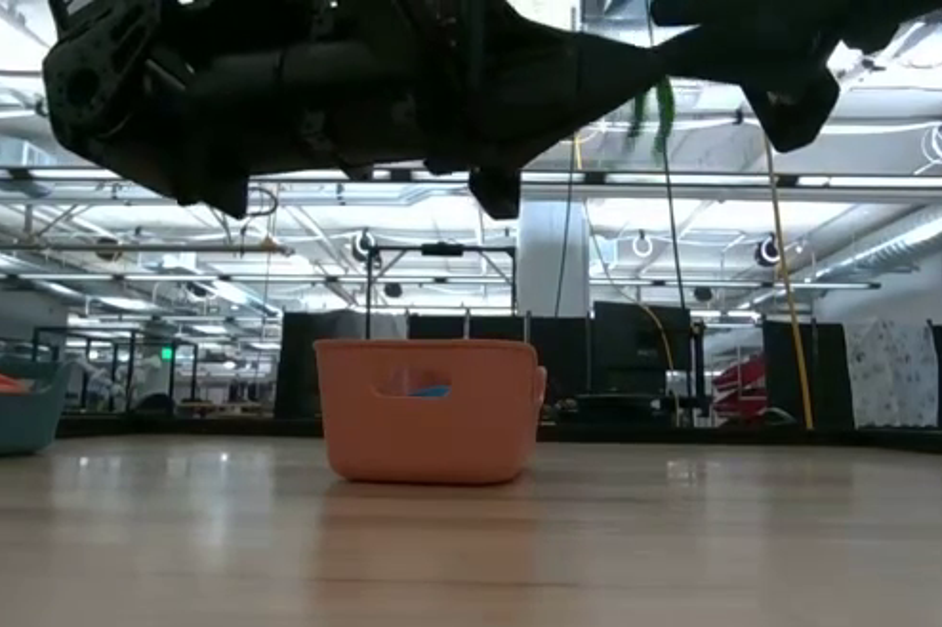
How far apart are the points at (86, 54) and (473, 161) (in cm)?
18.0
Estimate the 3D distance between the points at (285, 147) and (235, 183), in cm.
4.4
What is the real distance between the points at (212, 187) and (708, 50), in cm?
23.9
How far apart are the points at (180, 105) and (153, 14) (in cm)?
4.1
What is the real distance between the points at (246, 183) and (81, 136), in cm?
7.5
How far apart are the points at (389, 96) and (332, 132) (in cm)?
3.2
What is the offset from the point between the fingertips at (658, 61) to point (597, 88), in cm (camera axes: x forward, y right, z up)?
-0.5, -2.5, -1.3
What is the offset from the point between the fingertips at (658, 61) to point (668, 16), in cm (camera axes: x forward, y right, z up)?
1.4, 0.8, 2.6
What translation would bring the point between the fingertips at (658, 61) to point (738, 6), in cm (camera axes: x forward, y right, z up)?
0.3, 3.4, 2.4
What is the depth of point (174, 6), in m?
0.283
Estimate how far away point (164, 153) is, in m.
0.302
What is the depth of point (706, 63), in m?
0.286
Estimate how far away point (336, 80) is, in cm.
25.8
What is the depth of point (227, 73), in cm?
27.4
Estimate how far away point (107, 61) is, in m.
0.276
